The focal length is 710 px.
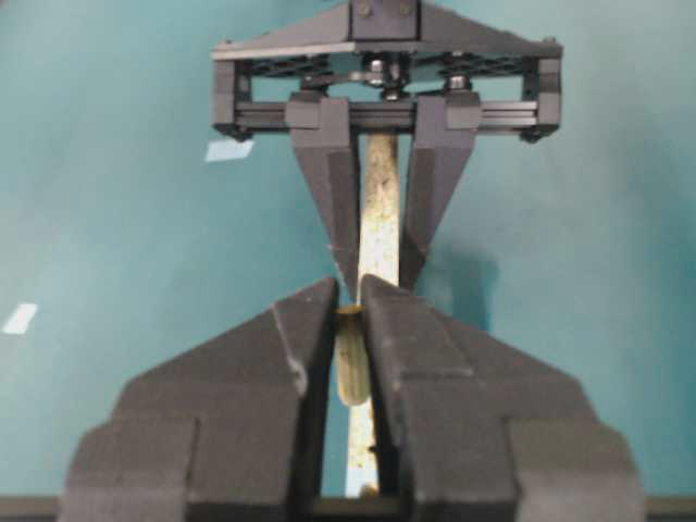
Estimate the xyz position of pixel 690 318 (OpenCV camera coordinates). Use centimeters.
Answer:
(17.3, 2.4, 35.2)

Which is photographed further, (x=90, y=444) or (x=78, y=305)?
(x=78, y=305)

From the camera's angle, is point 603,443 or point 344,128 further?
point 344,128

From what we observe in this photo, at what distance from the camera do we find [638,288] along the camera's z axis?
0.37 metres

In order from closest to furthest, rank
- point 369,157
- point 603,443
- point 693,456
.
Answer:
point 603,443
point 693,456
point 369,157

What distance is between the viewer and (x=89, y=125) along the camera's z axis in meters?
0.45

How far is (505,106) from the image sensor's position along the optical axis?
0.33 metres

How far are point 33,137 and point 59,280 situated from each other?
13.4 cm

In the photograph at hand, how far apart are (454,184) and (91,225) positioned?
0.645ft

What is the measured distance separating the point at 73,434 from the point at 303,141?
16.1 centimetres

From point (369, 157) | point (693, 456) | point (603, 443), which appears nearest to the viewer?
point (603, 443)

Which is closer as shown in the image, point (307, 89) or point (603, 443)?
point (603, 443)

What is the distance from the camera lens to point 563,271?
0.38 meters

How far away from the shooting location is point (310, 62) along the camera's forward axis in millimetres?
330

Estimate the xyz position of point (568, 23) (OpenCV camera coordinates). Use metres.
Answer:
(0.172, -0.190, 0.543)

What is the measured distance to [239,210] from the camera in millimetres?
384

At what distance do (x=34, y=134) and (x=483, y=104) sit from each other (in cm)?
28.6

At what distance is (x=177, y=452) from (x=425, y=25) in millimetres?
265

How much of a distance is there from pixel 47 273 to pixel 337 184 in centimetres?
15.8

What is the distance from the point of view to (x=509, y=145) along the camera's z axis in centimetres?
45.3

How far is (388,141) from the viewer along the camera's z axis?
0.37 metres

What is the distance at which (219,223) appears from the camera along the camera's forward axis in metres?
0.38

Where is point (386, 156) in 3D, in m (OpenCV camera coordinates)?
(0.022, -0.058, 0.362)
